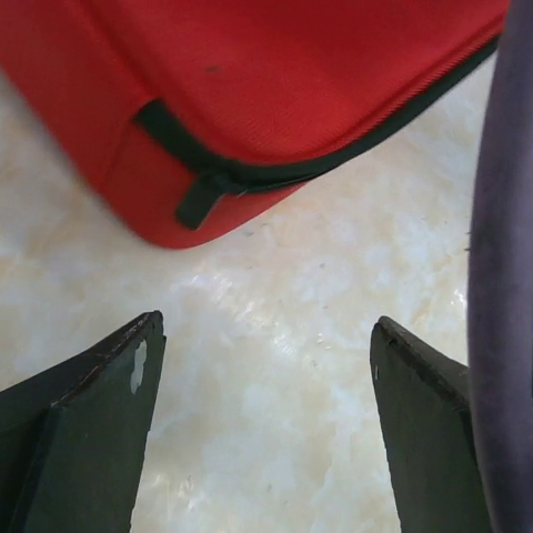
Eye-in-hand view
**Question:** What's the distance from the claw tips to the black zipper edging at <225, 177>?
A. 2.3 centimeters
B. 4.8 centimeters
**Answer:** B.

